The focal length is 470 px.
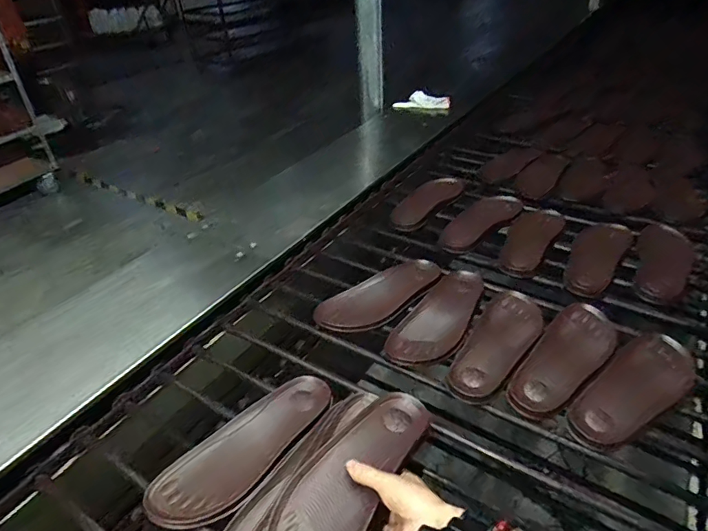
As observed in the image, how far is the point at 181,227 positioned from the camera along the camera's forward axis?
2.716 meters

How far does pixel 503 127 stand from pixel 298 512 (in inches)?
58.41

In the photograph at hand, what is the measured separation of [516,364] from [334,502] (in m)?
0.360

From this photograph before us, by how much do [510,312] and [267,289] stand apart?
0.446m

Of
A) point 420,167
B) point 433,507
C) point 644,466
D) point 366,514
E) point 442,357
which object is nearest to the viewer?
point 433,507

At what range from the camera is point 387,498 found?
45.8 cm

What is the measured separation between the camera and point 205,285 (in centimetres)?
96.5

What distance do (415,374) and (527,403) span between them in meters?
0.161

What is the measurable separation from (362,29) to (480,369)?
4.139 feet

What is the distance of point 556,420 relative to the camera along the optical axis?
2.061 feet

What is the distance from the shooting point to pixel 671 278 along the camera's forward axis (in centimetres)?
104.4

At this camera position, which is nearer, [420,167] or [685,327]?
[685,327]

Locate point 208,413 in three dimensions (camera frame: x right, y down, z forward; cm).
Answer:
(-21.7, 22.1, 70.0)

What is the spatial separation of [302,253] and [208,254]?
0.662 feet

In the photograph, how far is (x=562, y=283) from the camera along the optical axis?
2.880 ft

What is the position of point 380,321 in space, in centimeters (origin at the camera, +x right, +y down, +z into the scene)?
(4.8, 10.0, 83.8)

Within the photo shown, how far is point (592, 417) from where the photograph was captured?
0.623 meters

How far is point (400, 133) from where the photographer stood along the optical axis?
168.4cm

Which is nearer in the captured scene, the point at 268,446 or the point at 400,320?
the point at 268,446

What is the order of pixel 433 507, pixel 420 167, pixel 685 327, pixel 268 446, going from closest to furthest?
1. pixel 433 507
2. pixel 268 446
3. pixel 685 327
4. pixel 420 167

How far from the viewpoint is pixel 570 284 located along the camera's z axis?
0.874 m

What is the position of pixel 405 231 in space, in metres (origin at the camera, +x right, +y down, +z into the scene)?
(0.116, -0.076, 1.055)

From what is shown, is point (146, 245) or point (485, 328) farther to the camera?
point (146, 245)
